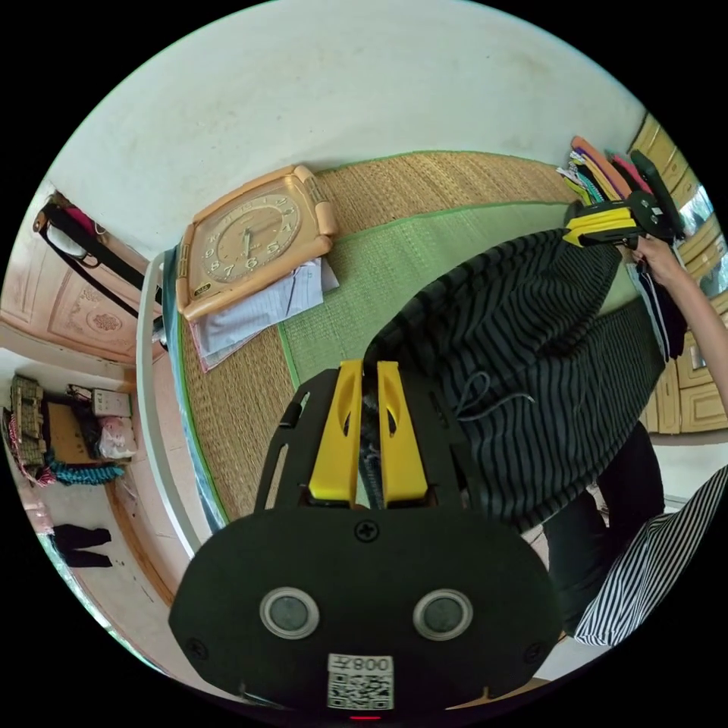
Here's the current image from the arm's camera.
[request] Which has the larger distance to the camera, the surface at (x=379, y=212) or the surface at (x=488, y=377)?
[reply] My answer is the surface at (x=379, y=212).
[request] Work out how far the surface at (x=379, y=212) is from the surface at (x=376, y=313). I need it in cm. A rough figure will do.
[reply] It's about 27 cm.
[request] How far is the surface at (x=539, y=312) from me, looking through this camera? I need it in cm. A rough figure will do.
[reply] It's roughly 34 cm from the lens.
